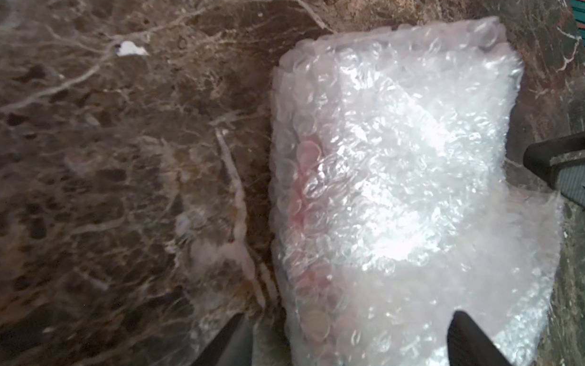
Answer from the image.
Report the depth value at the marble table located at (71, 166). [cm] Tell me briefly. In this image, the depth of the marble table located at (71, 166) is roughly 11.6 cm.
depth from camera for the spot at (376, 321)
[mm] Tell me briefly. The camera is separated from the spot at (376, 321) by 116 mm.
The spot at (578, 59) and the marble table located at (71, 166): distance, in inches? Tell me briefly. From the spot at (578, 59) to the marble table located at (71, 166) it is 24.0 in.
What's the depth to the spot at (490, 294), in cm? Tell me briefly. The spot at (490, 294) is at a depth of 13.8 cm.
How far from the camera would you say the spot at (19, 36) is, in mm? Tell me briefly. Relative to the camera, the spot at (19, 36) sits at a depth of 114 mm.
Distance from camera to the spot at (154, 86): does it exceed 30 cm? no
